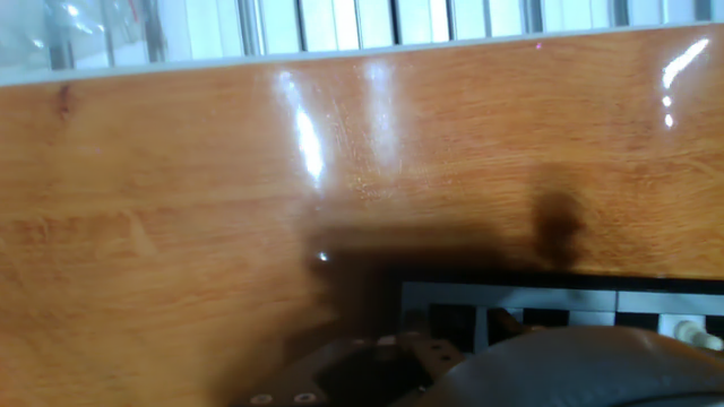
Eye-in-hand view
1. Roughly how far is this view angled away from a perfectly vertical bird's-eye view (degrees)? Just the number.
4
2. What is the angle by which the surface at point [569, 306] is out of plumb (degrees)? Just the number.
83
